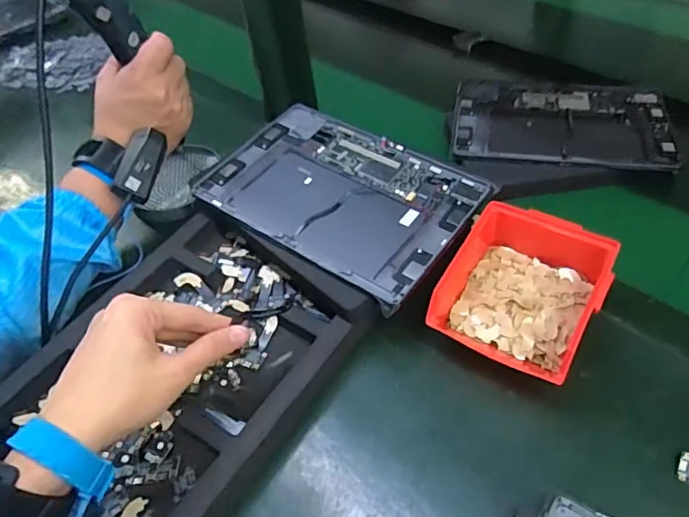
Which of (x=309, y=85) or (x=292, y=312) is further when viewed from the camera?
(x=309, y=85)

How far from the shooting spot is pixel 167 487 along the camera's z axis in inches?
16.02

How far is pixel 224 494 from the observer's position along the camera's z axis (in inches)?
14.90

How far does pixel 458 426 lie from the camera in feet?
1.401

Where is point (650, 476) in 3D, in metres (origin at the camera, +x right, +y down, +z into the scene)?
(0.226, 0.161, 0.368)

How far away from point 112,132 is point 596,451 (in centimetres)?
53.0

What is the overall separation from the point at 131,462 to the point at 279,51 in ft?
1.391

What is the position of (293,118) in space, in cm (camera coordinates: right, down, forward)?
(-5.5, -15.5, 59.5)

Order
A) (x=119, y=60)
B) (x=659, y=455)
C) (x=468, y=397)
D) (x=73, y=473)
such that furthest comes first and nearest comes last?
(x=119, y=60) → (x=468, y=397) → (x=659, y=455) → (x=73, y=473)

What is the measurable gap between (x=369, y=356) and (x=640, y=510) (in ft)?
0.789

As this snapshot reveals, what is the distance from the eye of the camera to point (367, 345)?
0.479 meters

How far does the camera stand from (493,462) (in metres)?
0.399

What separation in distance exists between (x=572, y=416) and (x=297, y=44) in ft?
1.537

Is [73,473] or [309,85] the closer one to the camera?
[73,473]

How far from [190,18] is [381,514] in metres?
1.184

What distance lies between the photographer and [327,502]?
0.396 meters

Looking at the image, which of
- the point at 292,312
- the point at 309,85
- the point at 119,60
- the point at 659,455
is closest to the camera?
the point at 659,455

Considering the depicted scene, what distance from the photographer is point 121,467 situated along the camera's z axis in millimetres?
418

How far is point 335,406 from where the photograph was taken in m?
0.447

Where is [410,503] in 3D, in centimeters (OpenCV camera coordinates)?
(5.0, 18.3, 39.0)

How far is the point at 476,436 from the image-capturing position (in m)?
0.417

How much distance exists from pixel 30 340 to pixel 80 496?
0.202 meters

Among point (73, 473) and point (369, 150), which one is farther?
point (369, 150)
